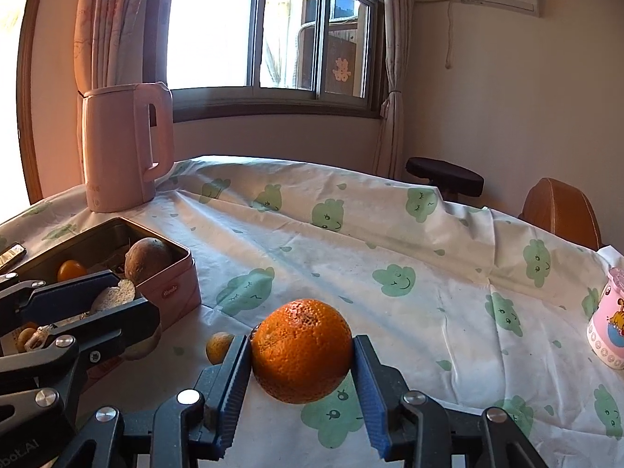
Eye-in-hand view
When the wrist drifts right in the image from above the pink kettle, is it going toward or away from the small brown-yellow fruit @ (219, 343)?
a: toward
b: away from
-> a
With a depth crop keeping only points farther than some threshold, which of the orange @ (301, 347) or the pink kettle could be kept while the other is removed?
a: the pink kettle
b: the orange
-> a
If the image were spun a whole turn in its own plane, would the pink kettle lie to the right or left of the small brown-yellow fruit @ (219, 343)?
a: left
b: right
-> a
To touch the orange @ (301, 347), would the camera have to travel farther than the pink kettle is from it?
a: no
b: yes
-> a
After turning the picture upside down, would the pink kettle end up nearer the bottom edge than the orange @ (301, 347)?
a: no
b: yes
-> b
